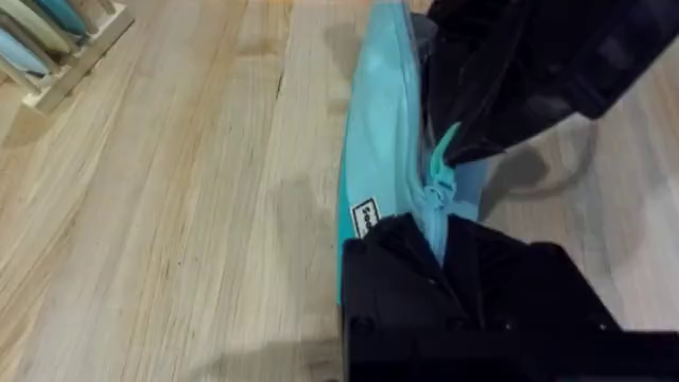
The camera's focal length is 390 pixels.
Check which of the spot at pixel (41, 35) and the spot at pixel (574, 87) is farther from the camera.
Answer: spot at pixel (41, 35)
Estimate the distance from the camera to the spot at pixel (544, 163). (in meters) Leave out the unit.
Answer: 0.292
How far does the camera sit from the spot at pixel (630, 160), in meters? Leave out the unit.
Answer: 0.289
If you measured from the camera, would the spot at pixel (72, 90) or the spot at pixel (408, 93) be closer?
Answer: spot at pixel (408, 93)
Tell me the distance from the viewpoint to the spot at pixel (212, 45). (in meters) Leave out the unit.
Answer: 0.361
